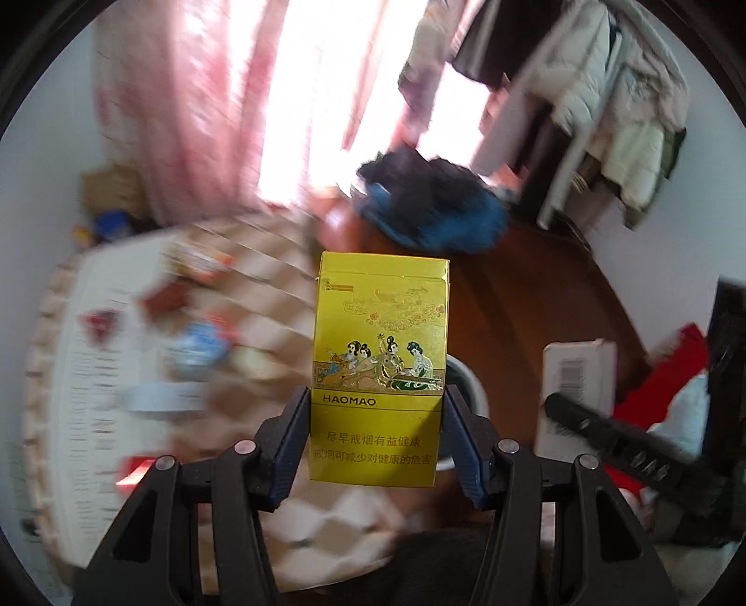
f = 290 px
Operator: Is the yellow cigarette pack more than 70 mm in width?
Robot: no
